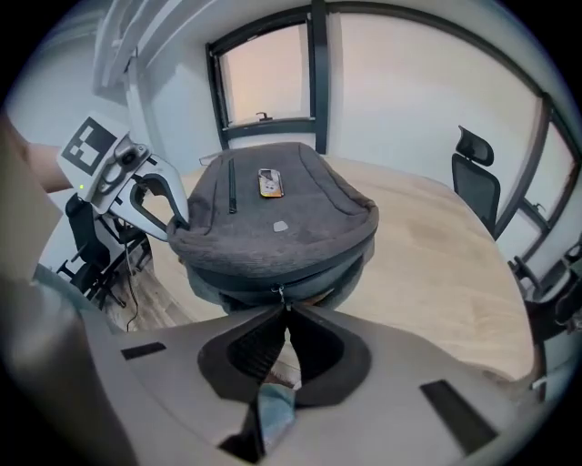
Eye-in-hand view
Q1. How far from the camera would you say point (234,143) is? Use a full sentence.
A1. Point (234,143) sits 41.2 in from the camera.

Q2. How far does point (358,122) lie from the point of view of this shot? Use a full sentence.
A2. The range from the camera to point (358,122) is 25.3 in.

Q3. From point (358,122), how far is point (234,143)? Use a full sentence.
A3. The estimated distance from point (234,143) to point (358,122) is 40.0 in.

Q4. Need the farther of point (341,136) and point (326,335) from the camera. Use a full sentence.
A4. Looking at point (341,136) and point (326,335), the one further back is point (341,136).

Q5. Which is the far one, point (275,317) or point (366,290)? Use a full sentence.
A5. Between point (275,317) and point (366,290), the more distant from the lens is point (366,290).

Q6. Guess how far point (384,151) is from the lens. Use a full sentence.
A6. In camera coordinates, point (384,151) has a depth of 27.1 in.

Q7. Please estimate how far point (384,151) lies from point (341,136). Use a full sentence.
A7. Point (384,151) and point (341,136) sit about 11.4 in from each other.

